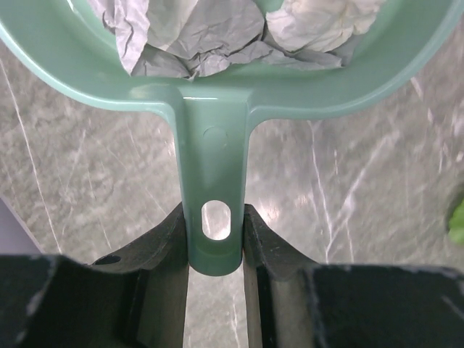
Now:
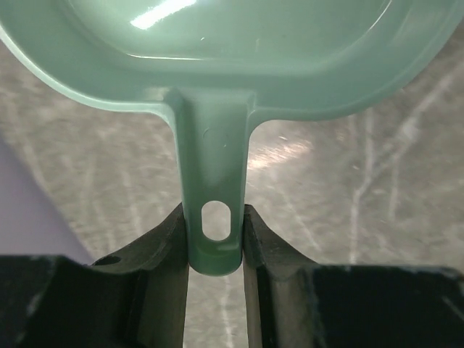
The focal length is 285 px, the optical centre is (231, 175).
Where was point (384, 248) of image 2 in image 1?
hidden
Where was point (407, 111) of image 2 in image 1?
[345, 191]
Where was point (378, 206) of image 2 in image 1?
[342, 257]
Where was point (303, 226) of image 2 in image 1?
hidden
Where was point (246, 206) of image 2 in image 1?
on the gripper
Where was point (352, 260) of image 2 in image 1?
hidden
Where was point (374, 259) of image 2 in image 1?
hidden
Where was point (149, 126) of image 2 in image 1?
hidden
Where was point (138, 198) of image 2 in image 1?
hidden
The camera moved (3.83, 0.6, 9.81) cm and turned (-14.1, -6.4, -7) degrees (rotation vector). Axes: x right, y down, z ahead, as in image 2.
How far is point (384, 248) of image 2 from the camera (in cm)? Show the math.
Same point in image 1: hidden, so can't triangulate
Estimated depth ≈ 25.9 cm
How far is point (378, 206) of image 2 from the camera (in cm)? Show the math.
Same point in image 1: (342, 257)
Lens distortion: small
With the camera's turn undone = (342, 257) rotated by (14.1, 6.4, 7) degrees = (368, 202)
Parallax in x = 368 − 378 = -10 px
Pixels from centre = 368 − 231 = 137 px
Depth = (focal length × move right − pixels from centre × move ahead) ÷ parallax = (285 × 3.83 − 137 × 9.81) ÷ (-10) = (1091.55 − 1343.97) ÷ (-10) = -252.42 ÷ (-10) = 25.2 cm
